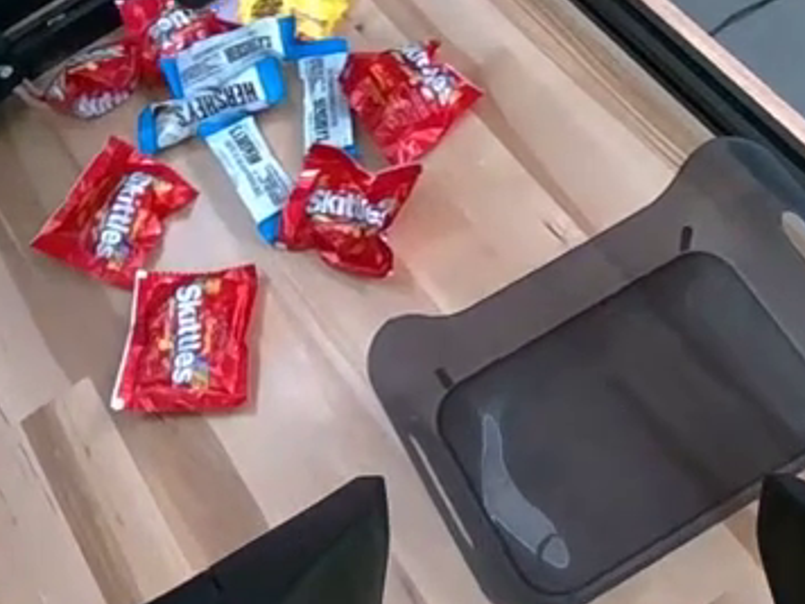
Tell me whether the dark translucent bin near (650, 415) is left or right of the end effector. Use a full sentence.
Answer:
The side of the gripper that the dark translucent bin near (650, 415) is on is the right.
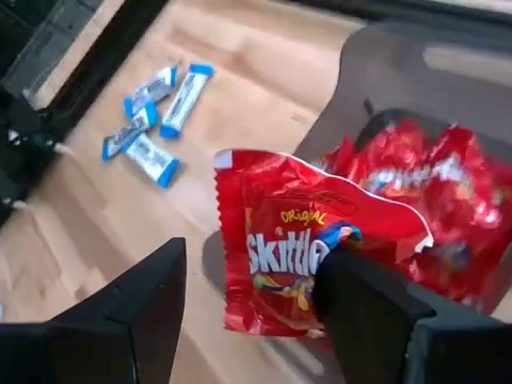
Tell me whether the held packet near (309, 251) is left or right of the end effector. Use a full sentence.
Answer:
The side of the gripper that the held packet near (309, 251) is on is the right.
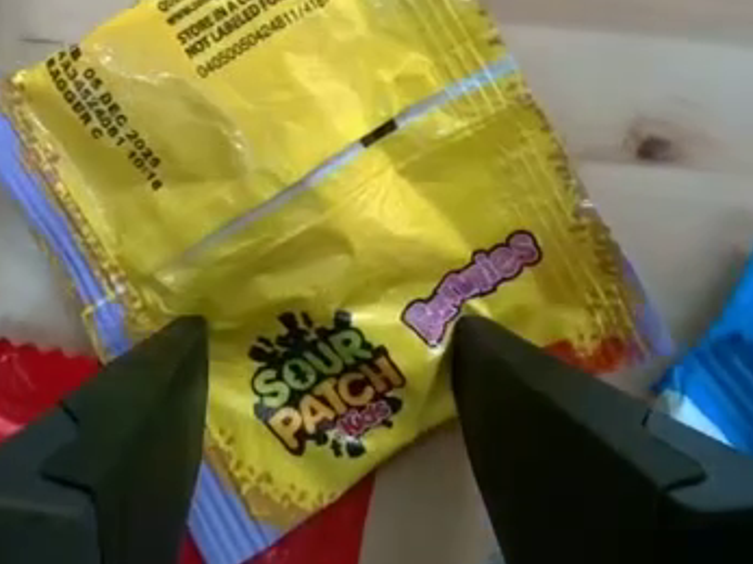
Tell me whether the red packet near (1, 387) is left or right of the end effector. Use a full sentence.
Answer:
The side of the gripper that the red packet near (1, 387) is on is the left.
